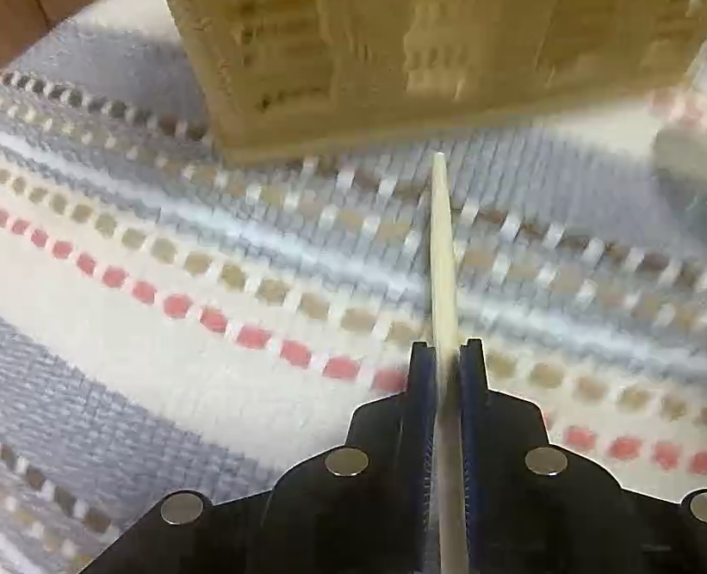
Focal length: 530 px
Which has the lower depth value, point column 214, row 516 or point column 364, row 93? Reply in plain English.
It looks like point column 214, row 516 is nearer.
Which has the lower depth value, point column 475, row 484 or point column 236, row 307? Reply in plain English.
It looks like point column 475, row 484 is nearer.
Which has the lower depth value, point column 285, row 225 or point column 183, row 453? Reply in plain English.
It looks like point column 183, row 453 is nearer.
